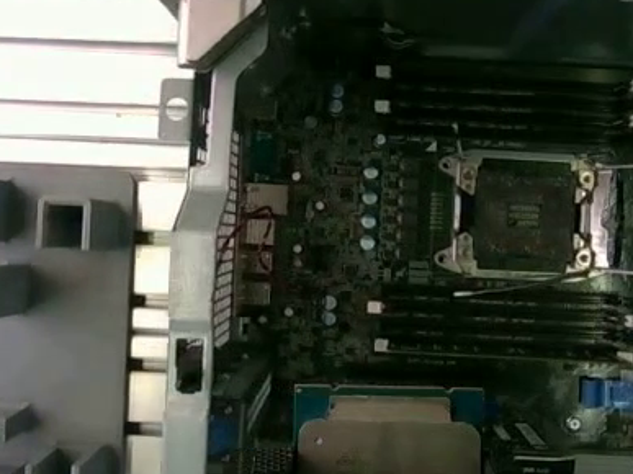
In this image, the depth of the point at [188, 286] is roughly 23.7 cm.
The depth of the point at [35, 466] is 37.2 cm.
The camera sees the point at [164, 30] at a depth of 41.2 cm.
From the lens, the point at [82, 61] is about 41.5 cm away.
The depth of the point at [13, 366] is 41.1 cm.
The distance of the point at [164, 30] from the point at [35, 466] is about 27.0 cm.
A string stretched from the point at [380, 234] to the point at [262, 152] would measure 8.4 cm.
